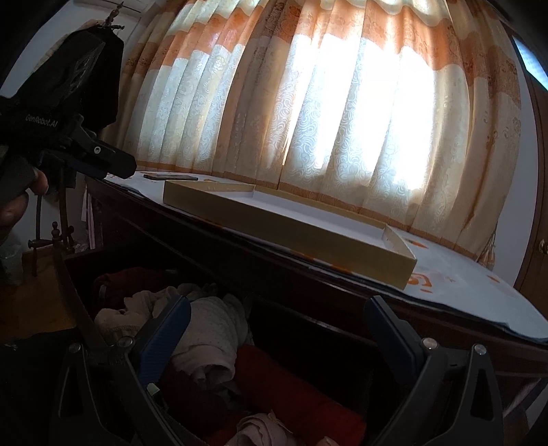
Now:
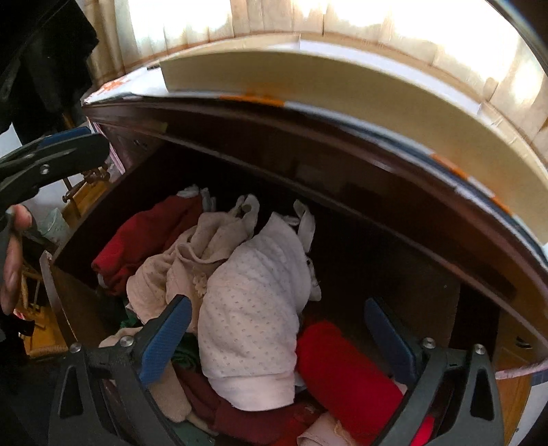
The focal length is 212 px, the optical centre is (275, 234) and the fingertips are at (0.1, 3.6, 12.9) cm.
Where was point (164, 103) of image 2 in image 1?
[159, 208]
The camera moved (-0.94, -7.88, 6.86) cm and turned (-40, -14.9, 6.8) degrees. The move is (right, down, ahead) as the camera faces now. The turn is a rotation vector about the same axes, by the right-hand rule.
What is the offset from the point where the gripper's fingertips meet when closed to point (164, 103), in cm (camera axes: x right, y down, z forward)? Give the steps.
Match in image 1: (159, 208)
Lens distortion: too large to triangulate
Estimated depth ≈ 14.2 cm
Right of the camera ≈ -9.9 cm
Down from the camera ≈ -11.6 cm
Offset = (right, down, depth) - fingertips = (-9.9, -11.6, 14.2) - (0.1, 3.6, 12.9) = (-10.0, -15.2, 1.3) cm
Between the fingers? no
